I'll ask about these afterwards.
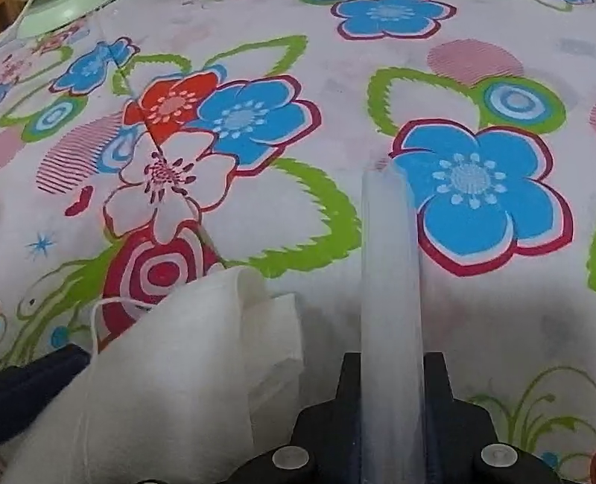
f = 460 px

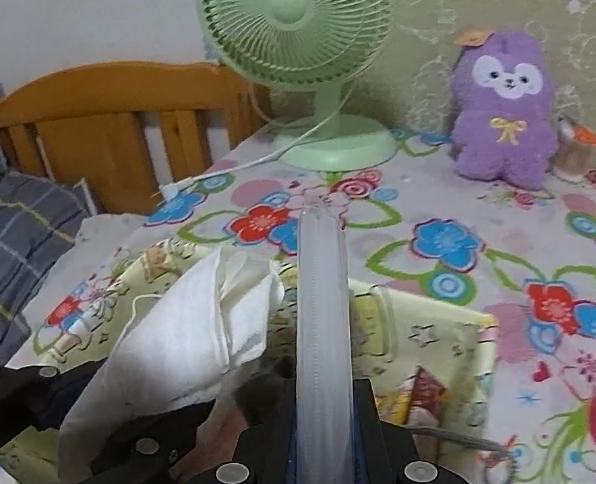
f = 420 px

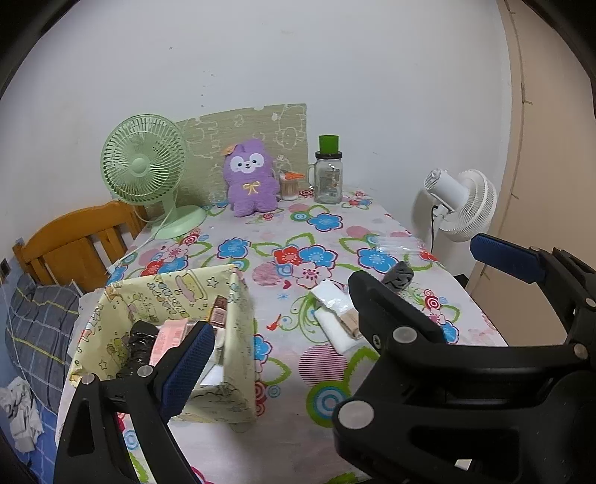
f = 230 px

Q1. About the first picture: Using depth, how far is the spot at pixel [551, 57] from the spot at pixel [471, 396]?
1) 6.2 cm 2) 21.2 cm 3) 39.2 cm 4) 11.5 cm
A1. 2

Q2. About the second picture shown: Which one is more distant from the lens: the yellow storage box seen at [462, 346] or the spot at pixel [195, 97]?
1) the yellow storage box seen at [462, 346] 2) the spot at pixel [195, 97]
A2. 2

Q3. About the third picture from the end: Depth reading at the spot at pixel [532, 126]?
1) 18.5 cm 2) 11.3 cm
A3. 1

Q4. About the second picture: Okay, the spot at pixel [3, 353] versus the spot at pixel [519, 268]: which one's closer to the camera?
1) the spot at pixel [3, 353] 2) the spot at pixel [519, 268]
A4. 2

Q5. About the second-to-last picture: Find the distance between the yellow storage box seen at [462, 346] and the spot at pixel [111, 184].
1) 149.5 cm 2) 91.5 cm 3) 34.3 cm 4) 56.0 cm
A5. 2

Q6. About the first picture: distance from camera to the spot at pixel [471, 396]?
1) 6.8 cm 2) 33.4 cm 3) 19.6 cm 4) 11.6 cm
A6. 4

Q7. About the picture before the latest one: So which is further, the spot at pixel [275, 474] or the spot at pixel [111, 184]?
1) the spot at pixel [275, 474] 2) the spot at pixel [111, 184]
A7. 2

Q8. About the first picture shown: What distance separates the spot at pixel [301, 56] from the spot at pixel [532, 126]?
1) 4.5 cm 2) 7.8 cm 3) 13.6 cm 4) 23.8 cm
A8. 3

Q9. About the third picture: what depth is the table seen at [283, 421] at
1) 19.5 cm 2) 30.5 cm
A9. 1

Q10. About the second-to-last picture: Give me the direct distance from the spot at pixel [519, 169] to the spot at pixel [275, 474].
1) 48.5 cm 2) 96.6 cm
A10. 1

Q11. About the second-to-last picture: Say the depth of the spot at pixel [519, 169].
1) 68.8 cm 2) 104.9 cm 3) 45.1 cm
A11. 3

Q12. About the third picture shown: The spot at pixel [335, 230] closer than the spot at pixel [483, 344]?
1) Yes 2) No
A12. 2

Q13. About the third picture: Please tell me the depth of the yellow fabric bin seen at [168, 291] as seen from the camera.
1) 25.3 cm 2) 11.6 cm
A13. 1

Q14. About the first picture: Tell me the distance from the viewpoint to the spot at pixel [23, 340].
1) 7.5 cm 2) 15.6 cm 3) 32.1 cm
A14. 2

